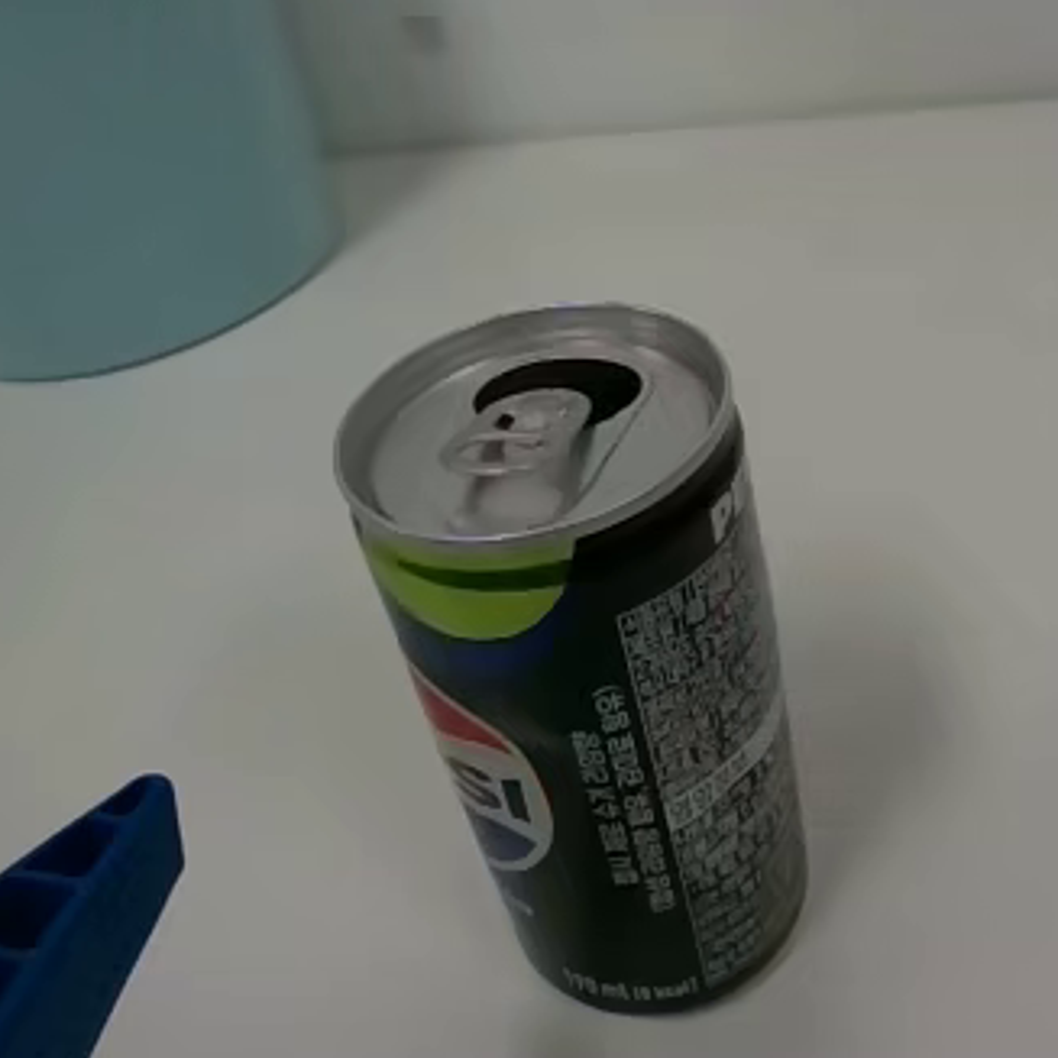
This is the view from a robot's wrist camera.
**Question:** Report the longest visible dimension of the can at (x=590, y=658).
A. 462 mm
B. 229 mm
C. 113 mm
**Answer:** C. 113 mm

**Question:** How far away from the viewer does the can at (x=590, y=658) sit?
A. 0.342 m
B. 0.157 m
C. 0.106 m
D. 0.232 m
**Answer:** B. 0.157 m

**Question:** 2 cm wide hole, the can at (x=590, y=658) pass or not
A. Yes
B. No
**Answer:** B. No

